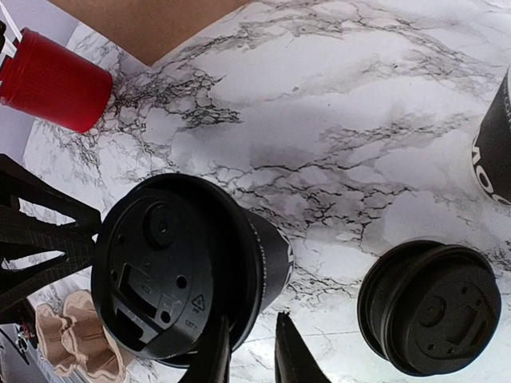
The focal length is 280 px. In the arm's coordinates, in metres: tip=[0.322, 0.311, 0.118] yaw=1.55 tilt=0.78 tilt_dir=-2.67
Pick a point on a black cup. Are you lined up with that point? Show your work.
Black cup: at (185, 258)
Spot straight below the gripper: (252, 328)
Error right in the picture ≈ -0.021 m
Error up in the picture ≈ 0.027 m
Picture right, in the arm's axes = (cos(yaw), sin(yaw)) = (cos(1.55), sin(1.55)) = (0.021, 1.000)
Picture up, in the arm's axes = (-sin(yaw), cos(yaw)) = (-1.000, 0.021)
Move = error right × picture right + error up × picture up = -0.021 × (0.021, 1.000) + 0.027 × (-1.000, 0.021) = (-0.027, -0.020) m
Goal = tip + move = (0.322, 0.311) + (-0.027, -0.020) = (0.295, 0.291) m
Distance to move = √((-0.027)² + (-0.020)²) = 0.034 m
Lined up (within 0.02 m)? 0.034 ≥ 0.02, so no
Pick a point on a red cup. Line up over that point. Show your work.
Red cup: at (50, 83)
Spot straight below the gripper: (252, 328)
Error right in the picture ≈ -0.275 m
Error up in the picture ≈ 0.217 m
Picture right, in the arm's axes = (cos(yaw), sin(yaw)) = (cos(1.55), sin(1.55)) = (0.021, 1.000)
Picture up, in the arm's axes = (-sin(yaw), cos(yaw)) = (-1.000, 0.021)
Move = error right × picture right + error up × picture up = -0.275 × (0.021, 1.000) + 0.217 × (-1.000, 0.021) = (-0.223, -0.270) m
Goal = tip + move = (0.322, 0.311) + (-0.223, -0.270) = (0.099, 0.041) m
Distance to move = √((-0.223)² + (-0.270)²) = 0.350 m
Lined up to begin with (within 0.02 m)? 0.350 ≥ 0.02, so no
